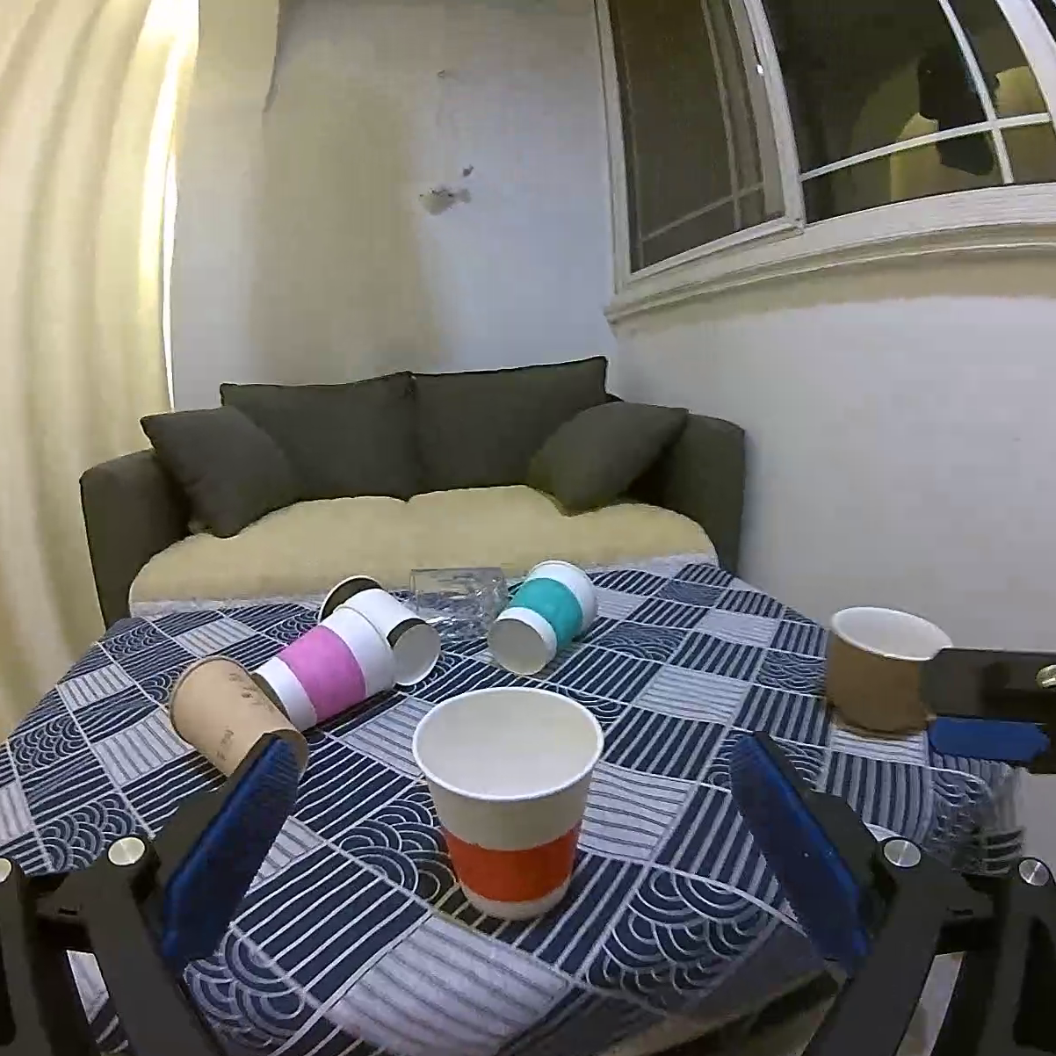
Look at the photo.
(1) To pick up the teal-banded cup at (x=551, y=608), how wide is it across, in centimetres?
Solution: I'd say 6.1 cm.
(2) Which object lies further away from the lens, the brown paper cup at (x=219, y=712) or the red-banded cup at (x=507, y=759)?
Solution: I'd go with the brown paper cup.
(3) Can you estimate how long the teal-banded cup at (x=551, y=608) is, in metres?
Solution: I make the teal-banded cup at (x=551, y=608) about 0.108 m.
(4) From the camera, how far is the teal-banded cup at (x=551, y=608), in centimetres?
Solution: Looks like 44.2 cm.
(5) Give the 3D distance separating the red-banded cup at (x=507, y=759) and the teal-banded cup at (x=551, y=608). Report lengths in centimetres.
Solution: ~24.1 cm
